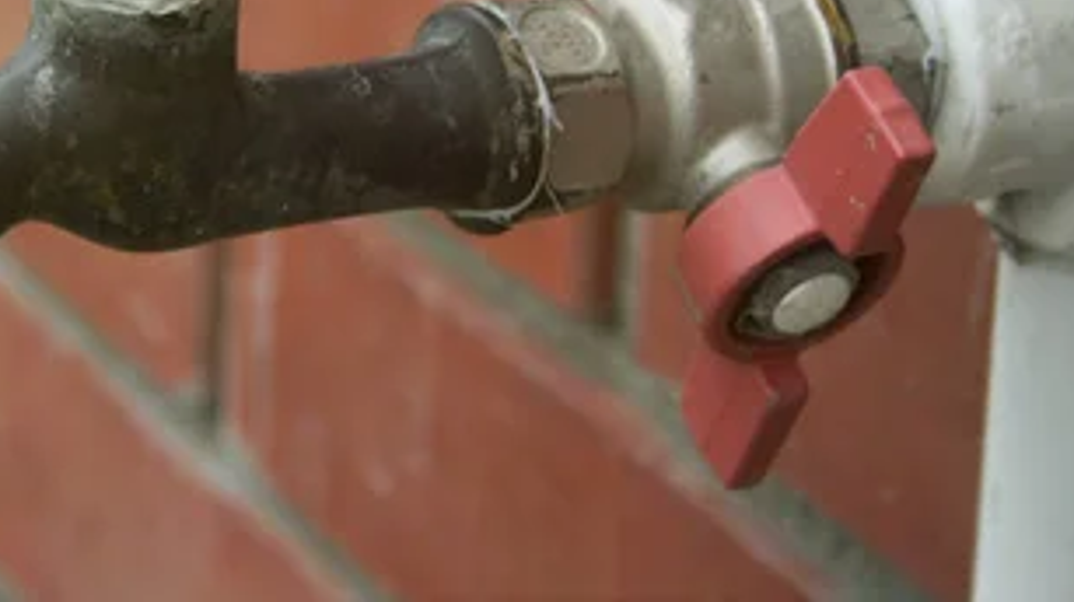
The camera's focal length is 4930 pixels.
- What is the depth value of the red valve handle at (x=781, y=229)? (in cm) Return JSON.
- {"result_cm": 58.5}
